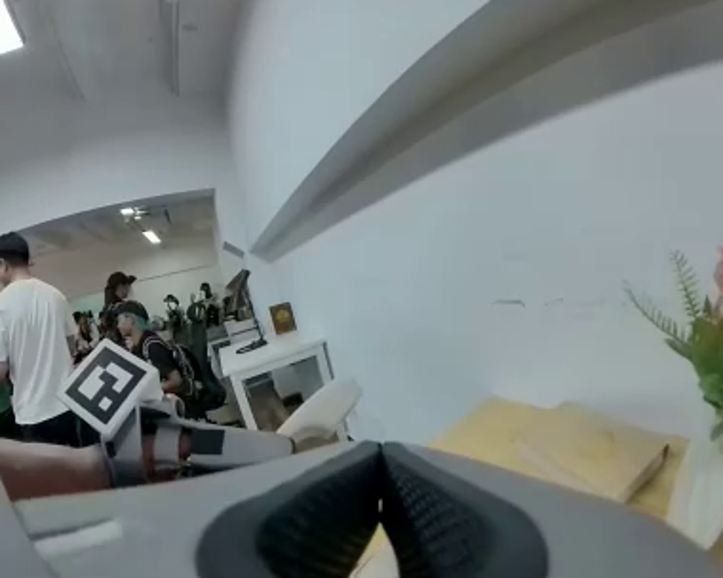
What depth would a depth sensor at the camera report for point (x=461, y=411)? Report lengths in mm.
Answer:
827mm
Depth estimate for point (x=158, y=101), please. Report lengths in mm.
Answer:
2342mm
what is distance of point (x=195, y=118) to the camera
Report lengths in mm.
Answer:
2517mm
